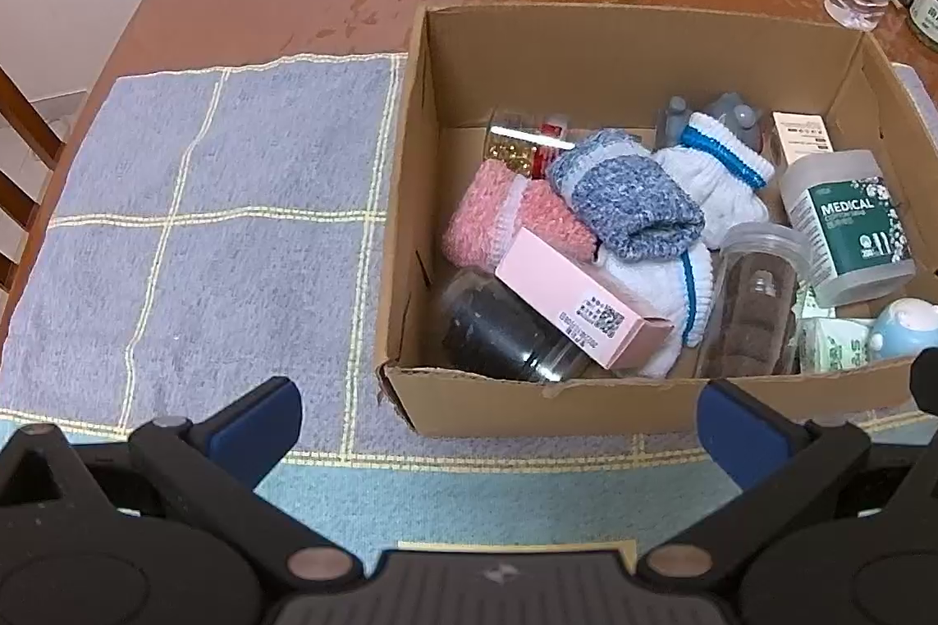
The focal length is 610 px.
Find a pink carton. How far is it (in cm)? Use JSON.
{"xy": [587, 303], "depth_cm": 26.6}
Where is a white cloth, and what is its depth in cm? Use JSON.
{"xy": [660, 285], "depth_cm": 30.4}
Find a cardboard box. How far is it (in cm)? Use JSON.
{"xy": [600, 66], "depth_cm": 36.5}
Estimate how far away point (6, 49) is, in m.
1.208
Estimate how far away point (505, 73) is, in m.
0.370
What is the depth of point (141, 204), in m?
0.383
